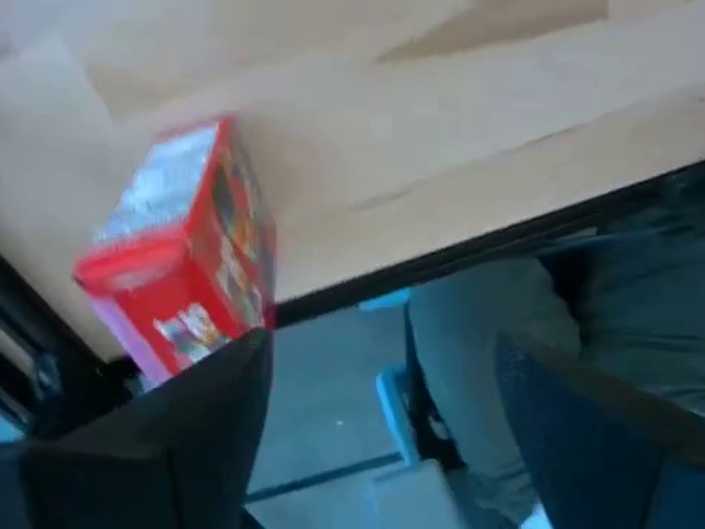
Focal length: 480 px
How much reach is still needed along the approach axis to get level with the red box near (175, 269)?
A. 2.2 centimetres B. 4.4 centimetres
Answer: B. 4.4 centimetres
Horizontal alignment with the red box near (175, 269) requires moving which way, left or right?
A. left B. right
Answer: A. left
